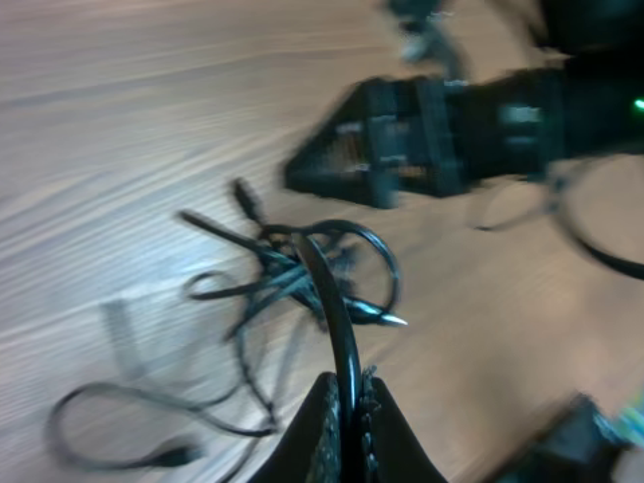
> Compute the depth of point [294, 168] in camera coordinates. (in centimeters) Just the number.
26.8
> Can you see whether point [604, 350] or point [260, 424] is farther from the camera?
point [604, 350]
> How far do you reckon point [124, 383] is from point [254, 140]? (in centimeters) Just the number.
28.8
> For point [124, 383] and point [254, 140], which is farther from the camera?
point [254, 140]
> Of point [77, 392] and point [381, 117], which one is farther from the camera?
point [77, 392]
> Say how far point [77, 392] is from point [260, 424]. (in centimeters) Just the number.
16.8
